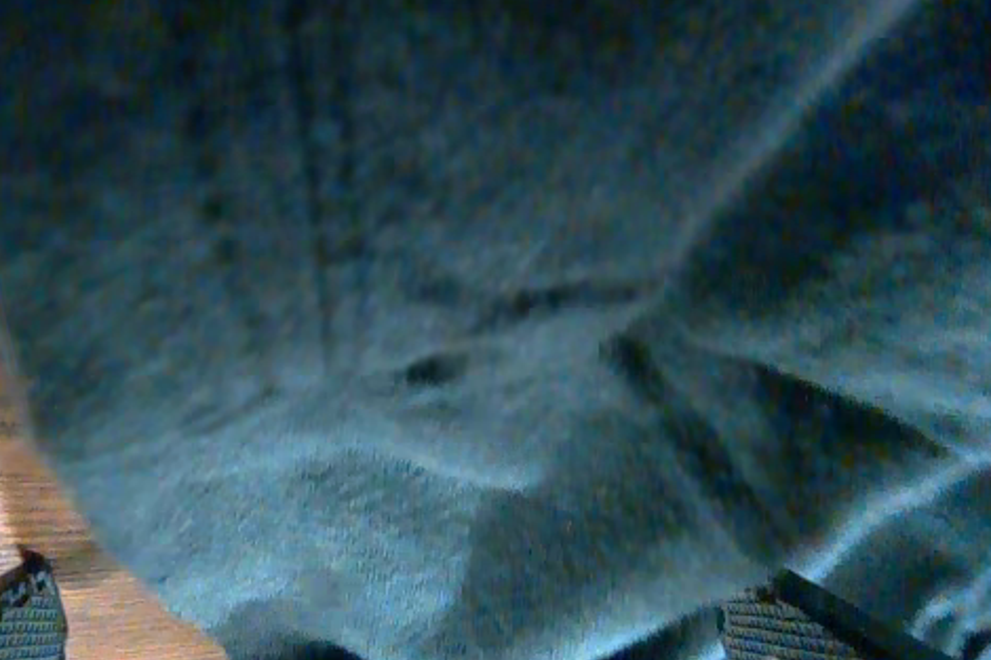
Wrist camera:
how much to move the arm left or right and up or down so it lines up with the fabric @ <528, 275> Right 0.016 m and up 0.046 m.
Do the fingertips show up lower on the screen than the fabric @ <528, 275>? Yes.
